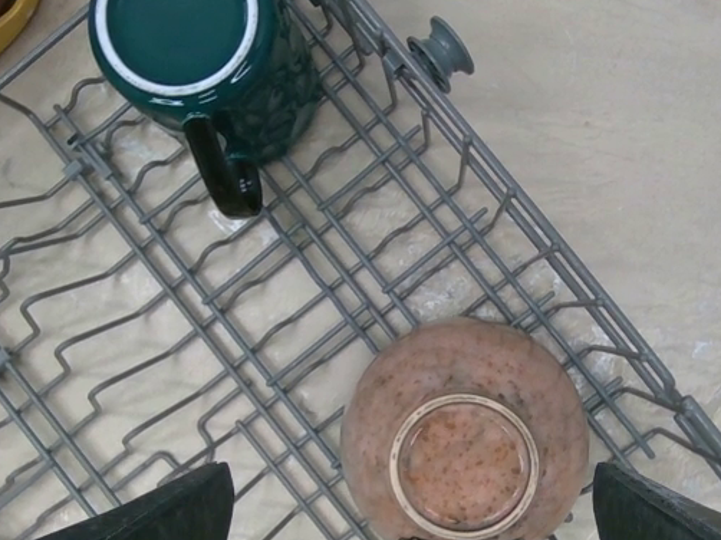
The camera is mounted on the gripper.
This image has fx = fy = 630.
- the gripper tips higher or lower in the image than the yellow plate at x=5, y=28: lower
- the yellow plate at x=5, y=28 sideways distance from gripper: left: 22.4 centimeters
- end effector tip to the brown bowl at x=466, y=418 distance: 13.2 centimeters
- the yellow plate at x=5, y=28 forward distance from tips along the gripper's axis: 27.9 centimeters
